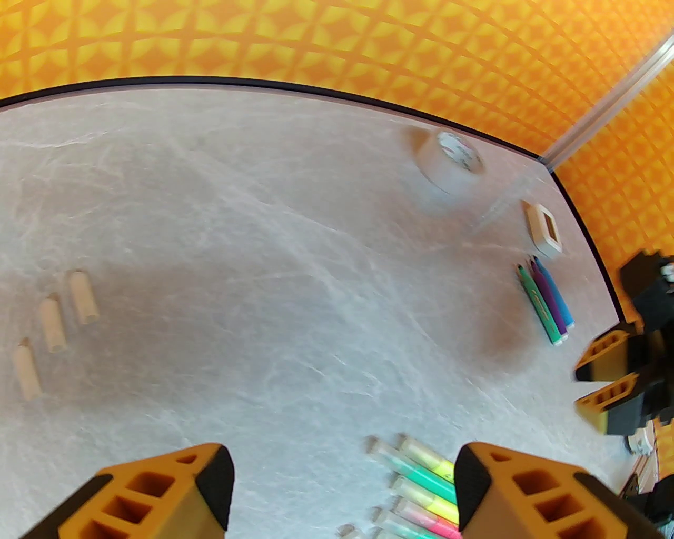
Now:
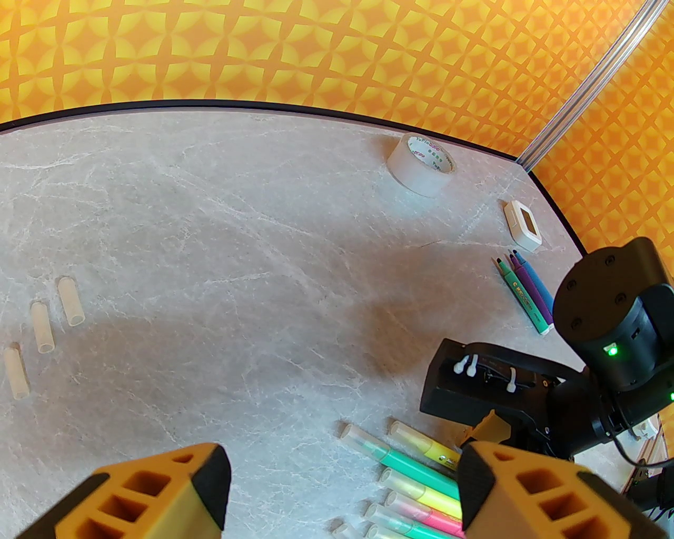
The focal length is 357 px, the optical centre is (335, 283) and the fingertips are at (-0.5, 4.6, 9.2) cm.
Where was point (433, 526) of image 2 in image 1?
[438, 533]
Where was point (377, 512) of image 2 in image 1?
[388, 519]
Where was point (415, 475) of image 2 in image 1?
[426, 484]
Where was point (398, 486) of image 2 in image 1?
[409, 494]
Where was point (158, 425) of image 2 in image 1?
[175, 430]
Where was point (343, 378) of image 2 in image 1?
[363, 385]
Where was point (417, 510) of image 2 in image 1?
[425, 518]
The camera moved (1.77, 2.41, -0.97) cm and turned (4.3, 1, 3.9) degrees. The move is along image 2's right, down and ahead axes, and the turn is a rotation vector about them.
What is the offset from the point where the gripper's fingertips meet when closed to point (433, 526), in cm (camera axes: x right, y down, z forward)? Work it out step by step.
In image 1: (438, 533)
Lens distortion: too large to triangulate
Depth: about 22.1 cm
Right of the camera: about 7.8 cm
Down from the camera: about 19.3 cm
Offset = (right, down, depth) - fingertips = (7.8, 19.3, 22.1) - (-0.5, 4.6, 9.2) = (8.3, 14.7, 12.9) cm
If I closed now, would that point be between the fingertips? no
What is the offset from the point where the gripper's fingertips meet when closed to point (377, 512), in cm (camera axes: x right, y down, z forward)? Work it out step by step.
In image 1: (388, 519)
Lens distortion: too large to triangulate
Depth: about 21.6 cm
Right of the camera: about 3.1 cm
Down from the camera: about 16.7 cm
Offset = (right, down, depth) - fingertips = (3.1, 16.7, 21.6) - (-0.5, 4.6, 9.2) = (3.6, 12.1, 12.4) cm
If I closed now, would that point be between the fingertips? no
